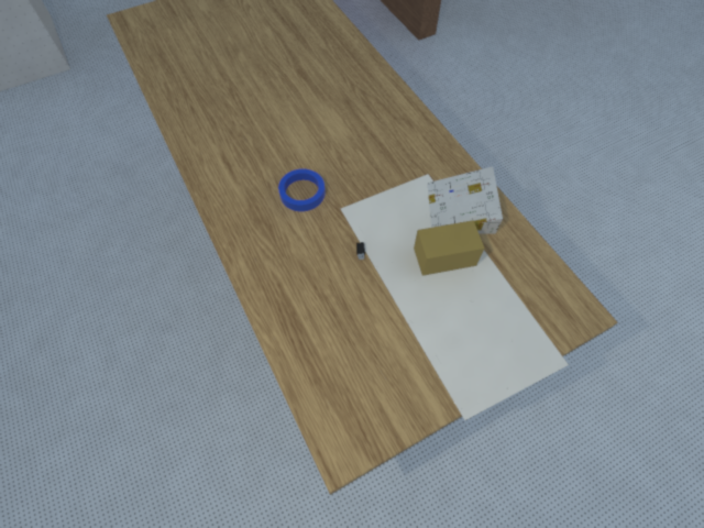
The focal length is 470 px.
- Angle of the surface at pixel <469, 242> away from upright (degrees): 90 degrees
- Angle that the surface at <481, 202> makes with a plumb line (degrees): 67 degrees
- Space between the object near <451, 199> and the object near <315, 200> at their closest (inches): 9 inches
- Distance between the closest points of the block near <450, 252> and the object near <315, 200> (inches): 9 inches
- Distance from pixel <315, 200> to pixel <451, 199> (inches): 12 inches
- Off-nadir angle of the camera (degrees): 30 degrees
